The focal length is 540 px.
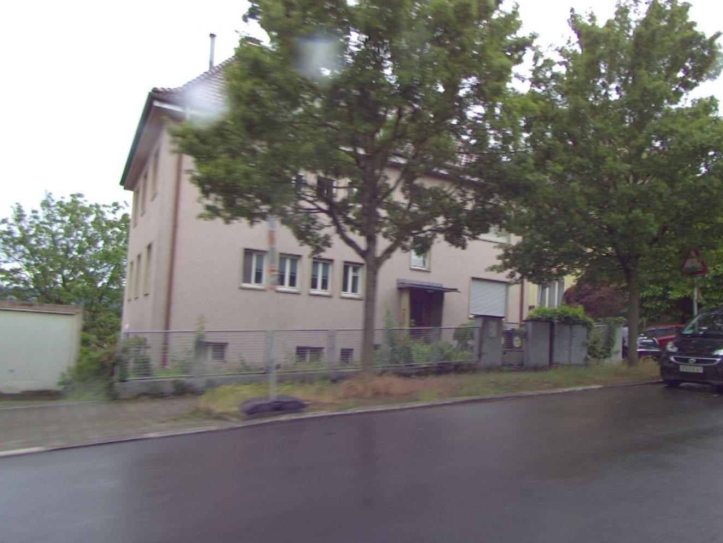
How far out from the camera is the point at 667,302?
21495mm

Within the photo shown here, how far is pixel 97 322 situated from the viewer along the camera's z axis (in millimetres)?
32849

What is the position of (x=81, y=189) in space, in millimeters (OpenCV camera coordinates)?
(-19104, -5359, 36832)

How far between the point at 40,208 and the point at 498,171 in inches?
1211

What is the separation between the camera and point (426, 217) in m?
10.4

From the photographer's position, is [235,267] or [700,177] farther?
[235,267]

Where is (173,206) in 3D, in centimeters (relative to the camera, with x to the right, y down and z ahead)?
(-547, -179, 1565)

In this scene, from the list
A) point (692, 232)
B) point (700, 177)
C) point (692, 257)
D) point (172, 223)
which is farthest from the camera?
point (172, 223)

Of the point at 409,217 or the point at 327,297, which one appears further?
the point at 327,297

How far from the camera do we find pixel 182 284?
15.8 m

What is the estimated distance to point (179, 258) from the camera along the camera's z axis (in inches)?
621

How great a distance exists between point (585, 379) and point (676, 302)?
555 inches

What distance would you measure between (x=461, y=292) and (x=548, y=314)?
5.14 m

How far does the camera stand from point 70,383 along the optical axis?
13564mm

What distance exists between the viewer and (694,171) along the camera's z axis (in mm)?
10988

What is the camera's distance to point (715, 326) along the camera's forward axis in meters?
10.4

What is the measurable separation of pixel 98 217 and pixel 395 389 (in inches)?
1396

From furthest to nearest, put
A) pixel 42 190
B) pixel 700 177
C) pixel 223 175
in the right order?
pixel 42 190 > pixel 700 177 > pixel 223 175

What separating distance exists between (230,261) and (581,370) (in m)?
10.4

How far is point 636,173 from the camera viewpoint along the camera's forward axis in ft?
42.3

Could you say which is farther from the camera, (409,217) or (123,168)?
(123,168)

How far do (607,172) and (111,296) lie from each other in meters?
32.7

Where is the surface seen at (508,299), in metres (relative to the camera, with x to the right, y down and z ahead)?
(5.91, 1.11, 21.79)
